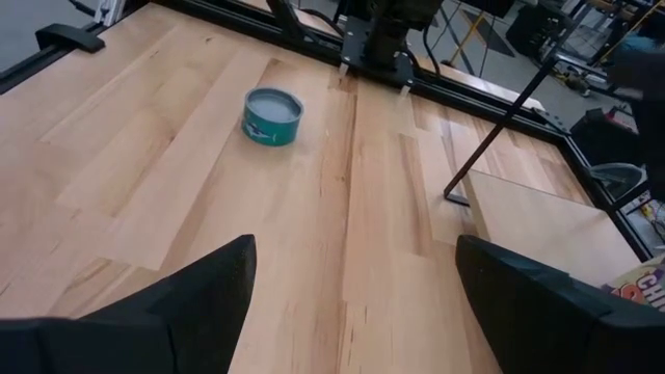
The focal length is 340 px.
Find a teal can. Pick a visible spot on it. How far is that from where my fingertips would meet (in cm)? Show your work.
Where the fingertips would meet: pixel (363, 247), depth ≈ 10.9 cm
Teal can: pixel (272, 115), depth ≈ 36.9 cm
Ahead = object depth − fingertip depth = 36.9 − 10.9 = 26.0 cm
Right of the fingertips ≈ -7.3 cm
Down from the fingertips ≈ -9.9 cm
Distance = √(ahead² + right² + down²) = √(26.0² + (-7.3)² + (-9.9)²) = 28.8 cm
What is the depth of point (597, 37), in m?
3.946
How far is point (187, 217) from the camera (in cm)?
27.4
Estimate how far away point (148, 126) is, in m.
0.330
